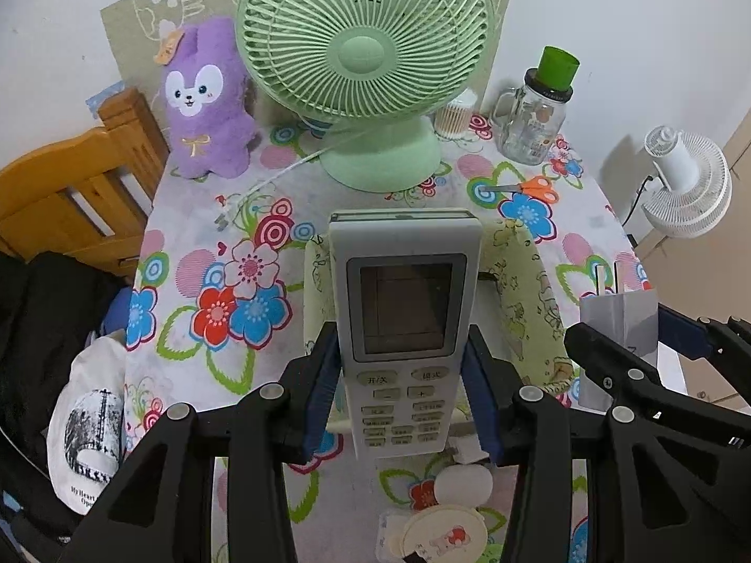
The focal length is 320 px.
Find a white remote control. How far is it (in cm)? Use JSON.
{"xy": [404, 270], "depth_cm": 9.1}
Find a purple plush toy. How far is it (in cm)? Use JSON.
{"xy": [212, 128], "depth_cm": 34.0}
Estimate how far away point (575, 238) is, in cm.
39.7
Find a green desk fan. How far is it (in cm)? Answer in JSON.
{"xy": [367, 19], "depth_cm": 18.6}
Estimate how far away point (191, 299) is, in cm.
31.0
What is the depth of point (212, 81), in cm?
30.8
